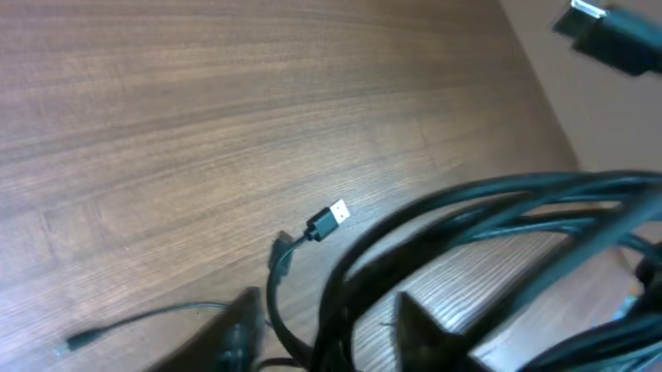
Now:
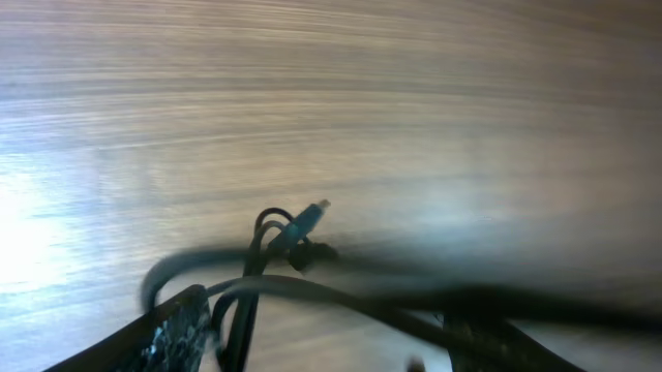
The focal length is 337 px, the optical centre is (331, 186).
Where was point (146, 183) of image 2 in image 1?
[100, 231]
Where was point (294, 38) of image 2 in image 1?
[203, 75]
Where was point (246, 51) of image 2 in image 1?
[163, 93]
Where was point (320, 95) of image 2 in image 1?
[238, 120]
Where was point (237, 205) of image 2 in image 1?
[191, 229]
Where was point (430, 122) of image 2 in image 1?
[333, 124]
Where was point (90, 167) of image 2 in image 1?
[38, 230]
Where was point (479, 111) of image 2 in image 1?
[367, 107]
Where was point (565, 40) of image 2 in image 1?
[416, 41]
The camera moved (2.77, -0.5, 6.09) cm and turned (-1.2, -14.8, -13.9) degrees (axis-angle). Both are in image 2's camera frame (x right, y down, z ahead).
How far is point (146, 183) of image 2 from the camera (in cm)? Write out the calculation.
Match in image 1: (100, 231)
Lens distortion: small
Without the rotation = (100, 231) rotated by (1.2, 14.8, 13.9) degrees = (208, 179)
Disparity in x = 208 - 146 = 62 px
Pixels from centre = 208 - 331 = -123 px
Depth = (focal length * move right - pixels from centre * move ahead) / disparity = (337 * 2.77 - (-123) * 6.09) / 62 = (933.49 - (-749.07)) / 62 = 1682.56 / 62 = 27.1 cm
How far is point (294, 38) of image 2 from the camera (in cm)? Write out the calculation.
Match in image 1: (203, 75)
Lens distortion: small
Without the rotation = (203, 75) rotated by (1.2, 14.8, 13.9) degrees = (323, 57)
Disparity in x = 323 - 294 = 29 px
Pixels from centre = 323 - 331 = -8 px
Depth = (focal length * move right - pixels from centre * move ahead) / disparity = (337 * 2.77 - (-8) * 6.09) / 29 = (933.49 - (-48.72)) / 29 = 982.21 / 29 = 33.9 cm
